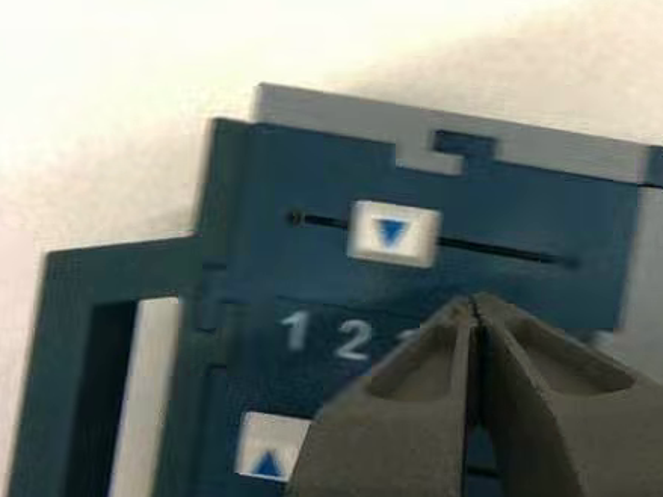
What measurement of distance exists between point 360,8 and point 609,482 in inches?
8.44

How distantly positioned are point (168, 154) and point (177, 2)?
59 millimetres

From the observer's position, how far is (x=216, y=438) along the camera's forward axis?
0.173m

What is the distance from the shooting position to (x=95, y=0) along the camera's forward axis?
10.37 inches

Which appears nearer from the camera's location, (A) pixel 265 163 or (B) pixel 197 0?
(A) pixel 265 163

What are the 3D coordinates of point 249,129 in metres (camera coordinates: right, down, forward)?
(-0.020, -0.030, 0.168)

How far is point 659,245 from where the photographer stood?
0.153 m

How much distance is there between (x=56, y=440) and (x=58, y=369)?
0.060 ft

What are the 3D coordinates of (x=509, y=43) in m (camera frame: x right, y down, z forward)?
(0.068, -0.078, 0.238)

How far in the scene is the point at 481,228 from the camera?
15.9cm

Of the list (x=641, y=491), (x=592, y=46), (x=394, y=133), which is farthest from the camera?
(x=592, y=46)

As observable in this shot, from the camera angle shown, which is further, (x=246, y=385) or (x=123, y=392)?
(x=123, y=392)

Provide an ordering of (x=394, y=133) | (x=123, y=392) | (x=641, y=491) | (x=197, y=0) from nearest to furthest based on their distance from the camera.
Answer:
(x=641, y=491)
(x=394, y=133)
(x=123, y=392)
(x=197, y=0)

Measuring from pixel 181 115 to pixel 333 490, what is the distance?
0.211 meters

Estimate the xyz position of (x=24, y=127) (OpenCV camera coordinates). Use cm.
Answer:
(-11.8, -4.8, 27.1)

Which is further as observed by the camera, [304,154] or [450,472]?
[304,154]

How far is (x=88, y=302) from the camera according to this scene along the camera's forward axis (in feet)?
0.582

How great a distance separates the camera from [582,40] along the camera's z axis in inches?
9.19

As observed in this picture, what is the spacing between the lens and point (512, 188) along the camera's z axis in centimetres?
15.8

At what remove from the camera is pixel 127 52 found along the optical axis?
0.263m

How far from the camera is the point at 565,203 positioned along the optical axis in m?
0.156

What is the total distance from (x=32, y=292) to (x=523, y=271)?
0.655ft

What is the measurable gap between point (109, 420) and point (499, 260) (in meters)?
0.118
